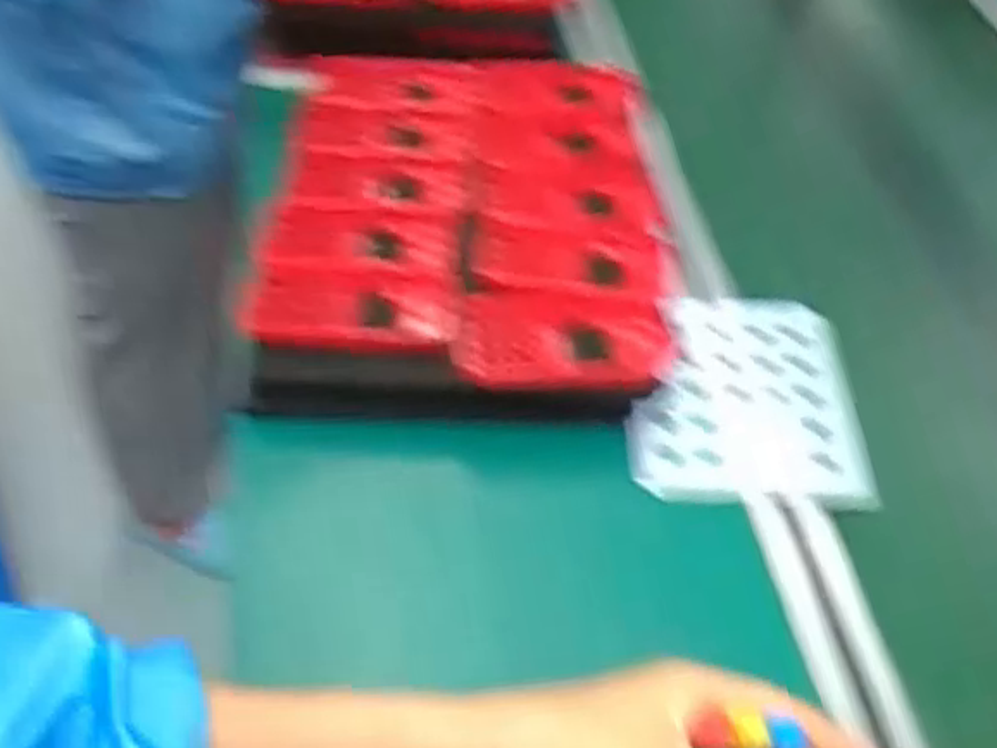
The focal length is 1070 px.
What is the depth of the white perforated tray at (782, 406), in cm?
67.9
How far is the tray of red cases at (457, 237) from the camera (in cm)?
75.5
